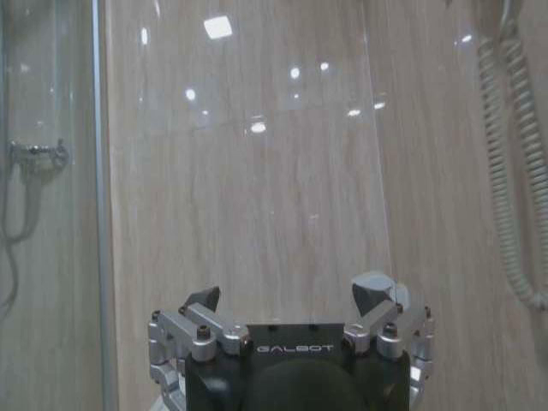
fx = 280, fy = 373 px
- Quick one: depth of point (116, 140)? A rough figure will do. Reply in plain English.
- Looks like 30 inches.
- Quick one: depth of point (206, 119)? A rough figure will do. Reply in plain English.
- Looks like 29 inches.
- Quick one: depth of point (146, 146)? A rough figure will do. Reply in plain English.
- Looks like 29 inches.
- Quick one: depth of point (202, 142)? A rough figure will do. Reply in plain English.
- Looks like 28 inches.
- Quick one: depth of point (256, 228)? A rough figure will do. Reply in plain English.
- Looks like 27 inches.
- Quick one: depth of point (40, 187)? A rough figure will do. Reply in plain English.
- Looks like 26 inches.
